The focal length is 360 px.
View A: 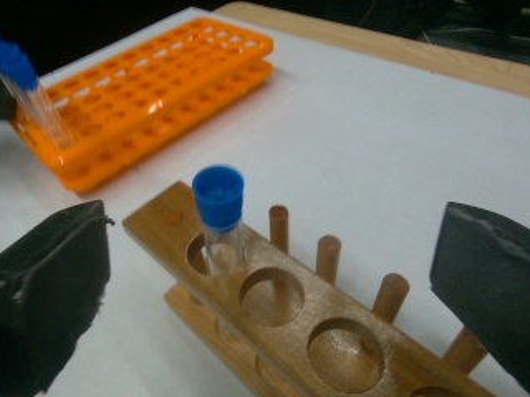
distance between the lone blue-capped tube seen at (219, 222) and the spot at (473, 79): 39.3 centimeters
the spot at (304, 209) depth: 26.8 centimeters
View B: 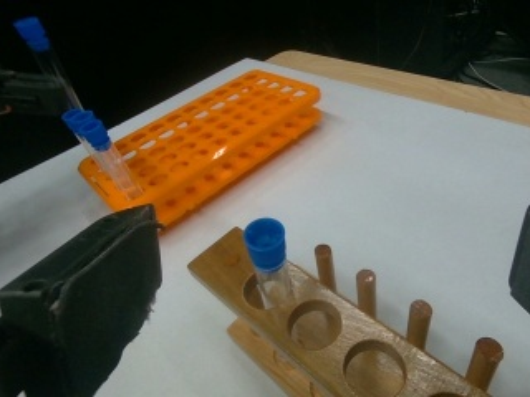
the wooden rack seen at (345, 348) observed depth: 13.9 centimeters
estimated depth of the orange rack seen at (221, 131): 36.8 centimeters
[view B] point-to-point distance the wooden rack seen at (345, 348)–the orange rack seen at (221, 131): 27.2 centimeters
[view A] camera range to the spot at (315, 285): 13.0 centimeters
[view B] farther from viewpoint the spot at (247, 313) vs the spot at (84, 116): The spot at (84, 116)
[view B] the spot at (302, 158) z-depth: 38.5 centimeters
